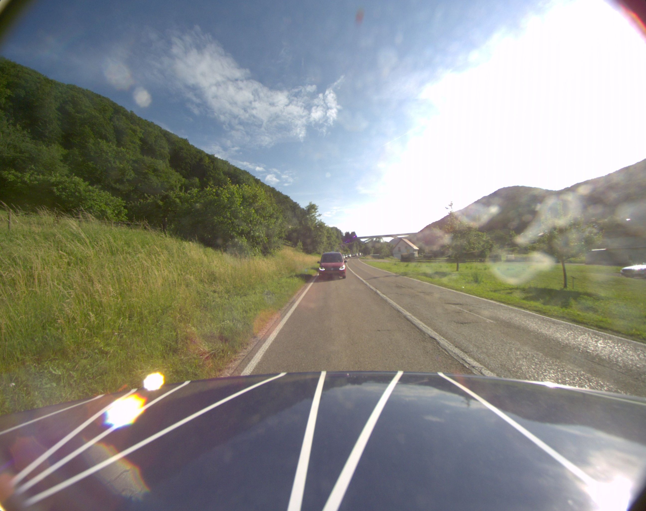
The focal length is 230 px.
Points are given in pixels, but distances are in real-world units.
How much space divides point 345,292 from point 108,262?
7.90 metres

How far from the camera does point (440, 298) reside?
7.99 meters

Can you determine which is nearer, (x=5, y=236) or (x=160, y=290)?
(x=160, y=290)

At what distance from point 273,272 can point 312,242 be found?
135 feet

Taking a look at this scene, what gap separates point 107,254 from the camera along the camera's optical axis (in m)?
7.44

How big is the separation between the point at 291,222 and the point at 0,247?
71.5 metres

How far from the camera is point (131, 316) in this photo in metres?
4.23

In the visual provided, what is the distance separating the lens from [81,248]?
704cm

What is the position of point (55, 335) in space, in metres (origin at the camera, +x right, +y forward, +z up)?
(-4.06, 3.43, -1.17)

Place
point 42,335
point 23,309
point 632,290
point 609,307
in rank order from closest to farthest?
point 42,335
point 23,309
point 609,307
point 632,290

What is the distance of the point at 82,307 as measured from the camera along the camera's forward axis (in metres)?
4.61

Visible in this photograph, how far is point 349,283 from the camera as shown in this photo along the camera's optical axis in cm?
1294

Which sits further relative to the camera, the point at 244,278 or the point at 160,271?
the point at 244,278

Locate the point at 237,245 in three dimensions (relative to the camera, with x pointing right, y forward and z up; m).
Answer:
(-6.26, 16.42, 0.94)

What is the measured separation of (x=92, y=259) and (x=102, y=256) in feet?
1.18

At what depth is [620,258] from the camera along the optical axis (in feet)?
100

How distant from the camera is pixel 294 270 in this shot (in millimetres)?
18929

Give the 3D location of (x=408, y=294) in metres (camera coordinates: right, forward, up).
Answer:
(3.34, 9.04, -1.43)

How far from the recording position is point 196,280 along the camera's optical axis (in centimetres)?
840

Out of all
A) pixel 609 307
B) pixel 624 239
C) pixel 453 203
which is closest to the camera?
pixel 609 307

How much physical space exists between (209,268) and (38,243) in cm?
472

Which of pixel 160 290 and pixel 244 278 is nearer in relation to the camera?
pixel 160 290

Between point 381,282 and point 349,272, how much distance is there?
7.12 m
